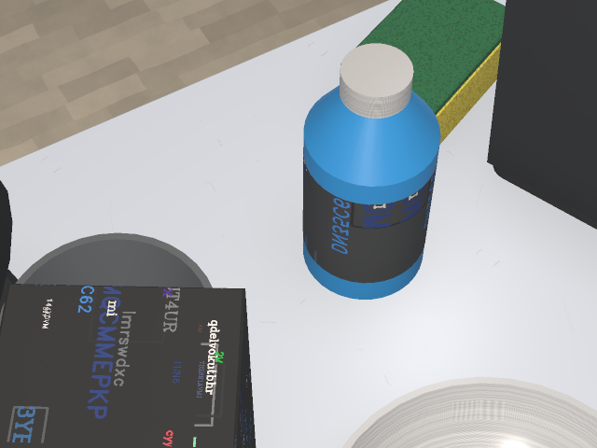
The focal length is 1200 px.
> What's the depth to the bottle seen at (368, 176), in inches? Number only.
19.9
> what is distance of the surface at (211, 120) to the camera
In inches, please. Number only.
25.4
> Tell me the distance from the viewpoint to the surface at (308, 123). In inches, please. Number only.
20.6
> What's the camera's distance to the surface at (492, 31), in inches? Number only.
24.8
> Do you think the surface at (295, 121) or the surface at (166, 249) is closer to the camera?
surface at (166, 249)
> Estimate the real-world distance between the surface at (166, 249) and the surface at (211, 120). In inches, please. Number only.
7.6
